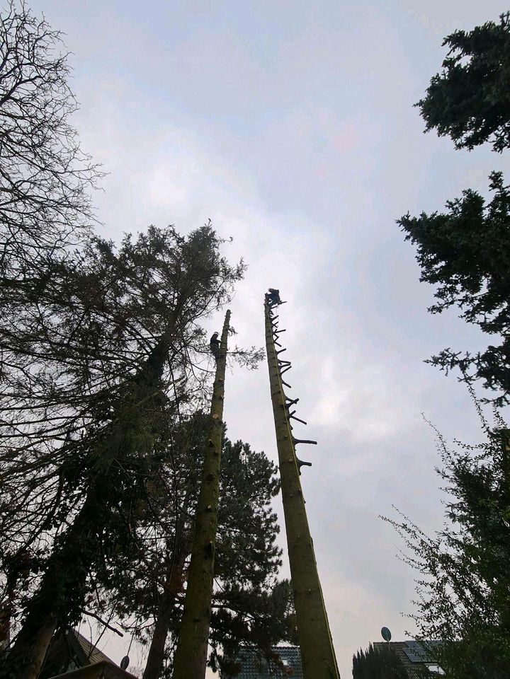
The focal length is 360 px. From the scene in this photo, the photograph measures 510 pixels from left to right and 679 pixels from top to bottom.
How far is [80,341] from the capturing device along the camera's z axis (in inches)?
209

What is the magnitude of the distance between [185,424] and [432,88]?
1041cm

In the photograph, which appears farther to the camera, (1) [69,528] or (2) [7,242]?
(1) [69,528]

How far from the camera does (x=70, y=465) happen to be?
16.0 feet

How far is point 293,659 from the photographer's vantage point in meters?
15.7

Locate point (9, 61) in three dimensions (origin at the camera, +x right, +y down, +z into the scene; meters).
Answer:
(-2.54, -2.88, 3.67)

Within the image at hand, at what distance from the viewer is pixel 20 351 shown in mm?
3918

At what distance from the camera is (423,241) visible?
28.8 feet

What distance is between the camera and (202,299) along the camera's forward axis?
8.63m

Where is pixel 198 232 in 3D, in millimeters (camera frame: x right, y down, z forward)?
(-1556, -2965, 9812)

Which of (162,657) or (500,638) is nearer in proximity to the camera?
(500,638)

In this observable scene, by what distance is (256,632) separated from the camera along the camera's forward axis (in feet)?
32.4

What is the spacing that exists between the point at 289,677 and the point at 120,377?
1178 cm

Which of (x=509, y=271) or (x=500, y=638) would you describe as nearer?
(x=500, y=638)

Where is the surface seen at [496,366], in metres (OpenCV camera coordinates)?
(5.07, 0.57, 7.44)

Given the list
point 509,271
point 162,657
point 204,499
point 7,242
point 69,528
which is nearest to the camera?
point 7,242

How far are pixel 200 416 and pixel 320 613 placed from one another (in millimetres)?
4188

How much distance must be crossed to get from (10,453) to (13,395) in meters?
1.22

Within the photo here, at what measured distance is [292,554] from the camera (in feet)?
10.6

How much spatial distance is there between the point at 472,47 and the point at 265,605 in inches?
598

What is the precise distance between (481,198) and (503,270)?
5.40ft

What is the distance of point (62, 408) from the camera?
557cm

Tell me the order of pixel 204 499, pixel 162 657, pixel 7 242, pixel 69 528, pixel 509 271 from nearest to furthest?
pixel 7 242 < pixel 204 499 < pixel 69 528 < pixel 509 271 < pixel 162 657
